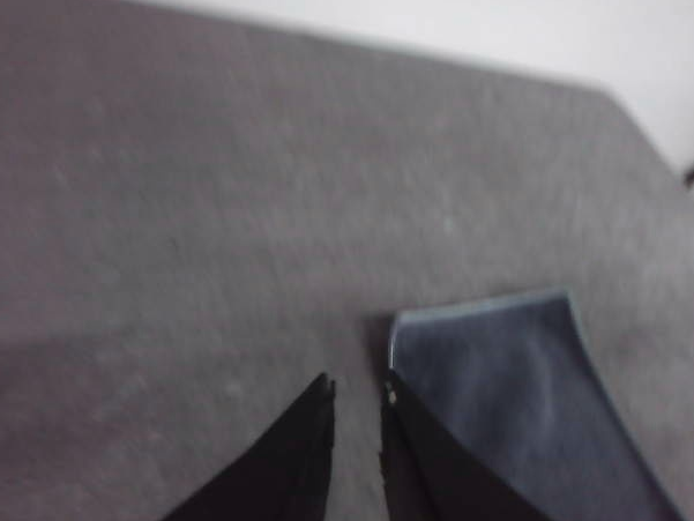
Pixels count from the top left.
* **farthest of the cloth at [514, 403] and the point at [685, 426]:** The point at [685, 426]
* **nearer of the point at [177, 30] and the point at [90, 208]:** The point at [90, 208]
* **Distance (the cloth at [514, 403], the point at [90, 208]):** 13.8 inches
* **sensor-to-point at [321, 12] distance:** 22.9 inches
